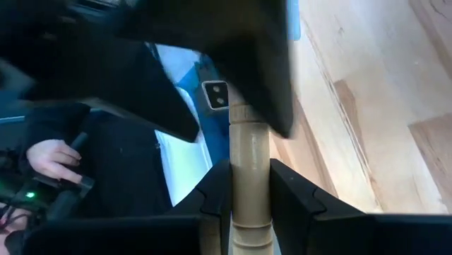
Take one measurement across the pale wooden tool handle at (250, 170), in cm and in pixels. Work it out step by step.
Actual size ~ 1.5 cm
Opposite edges: (232, 171), (269, 170)
Size in the image = sqrt((269 - 232)**2 + (171 - 170)**2) = 37 px
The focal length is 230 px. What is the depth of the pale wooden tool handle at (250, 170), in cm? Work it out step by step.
Distance = focal length * actual size / size in the image = 230 * 1.5 / 37 = 9.3 cm
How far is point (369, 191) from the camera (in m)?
0.233
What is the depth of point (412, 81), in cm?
19.2
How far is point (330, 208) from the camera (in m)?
0.060
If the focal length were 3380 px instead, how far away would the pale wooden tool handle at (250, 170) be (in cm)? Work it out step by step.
Distance = focal length * actual size / size in the image = 3380 * 1.5 / 37 = 137.0 cm
